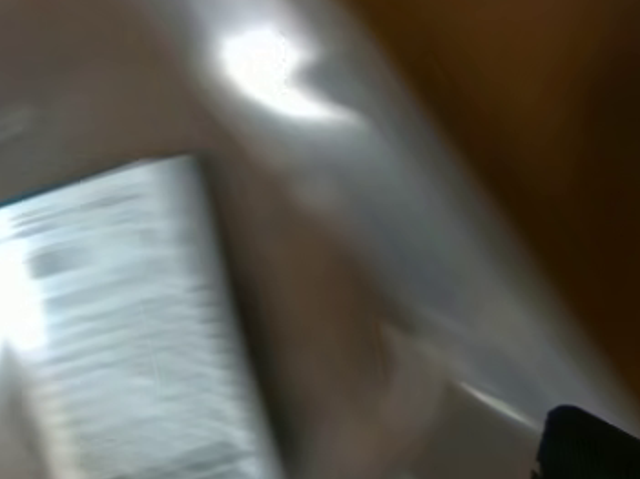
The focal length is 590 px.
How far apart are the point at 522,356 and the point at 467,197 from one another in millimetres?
73

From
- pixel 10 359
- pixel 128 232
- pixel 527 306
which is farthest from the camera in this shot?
pixel 527 306

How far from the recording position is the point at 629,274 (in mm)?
273

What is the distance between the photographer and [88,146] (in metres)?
0.235

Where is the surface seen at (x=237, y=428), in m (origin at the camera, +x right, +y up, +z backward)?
(-0.032, -0.072, -0.222)

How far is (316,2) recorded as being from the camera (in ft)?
0.813

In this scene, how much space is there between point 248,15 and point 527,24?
119 millimetres

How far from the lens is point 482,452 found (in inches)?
10.46

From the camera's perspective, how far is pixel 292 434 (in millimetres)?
252

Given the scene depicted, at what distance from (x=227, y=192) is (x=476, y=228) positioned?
0.107 metres

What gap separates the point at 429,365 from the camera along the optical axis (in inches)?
10.26

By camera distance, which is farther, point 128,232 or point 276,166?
point 276,166

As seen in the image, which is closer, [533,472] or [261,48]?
[261,48]

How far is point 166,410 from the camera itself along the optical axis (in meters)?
0.216

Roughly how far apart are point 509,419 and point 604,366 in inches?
1.88

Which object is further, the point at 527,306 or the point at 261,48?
the point at 527,306

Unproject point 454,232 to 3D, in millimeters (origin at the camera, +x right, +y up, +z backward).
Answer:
(56, 3, -260)

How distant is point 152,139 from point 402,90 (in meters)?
0.107

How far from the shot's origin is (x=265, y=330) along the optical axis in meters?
0.249

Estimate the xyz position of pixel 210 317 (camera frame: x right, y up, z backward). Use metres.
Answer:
(-0.041, -0.029, -0.216)

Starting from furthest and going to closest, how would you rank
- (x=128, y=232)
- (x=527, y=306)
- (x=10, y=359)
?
(x=527, y=306)
(x=10, y=359)
(x=128, y=232)

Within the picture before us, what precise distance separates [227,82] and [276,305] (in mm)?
95

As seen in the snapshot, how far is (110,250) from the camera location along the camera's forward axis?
0.693ft
